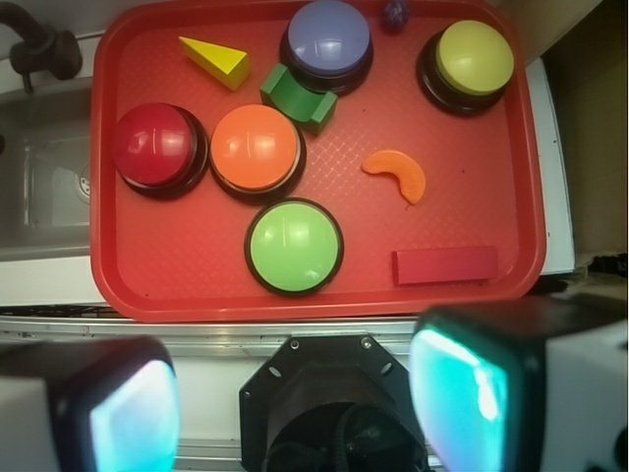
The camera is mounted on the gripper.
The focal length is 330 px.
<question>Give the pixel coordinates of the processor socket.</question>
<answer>This photo doesn't show any processor socket.</answer>
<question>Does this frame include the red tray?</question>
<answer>Yes.</answer>
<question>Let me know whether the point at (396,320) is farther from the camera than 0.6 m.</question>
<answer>No.</answer>
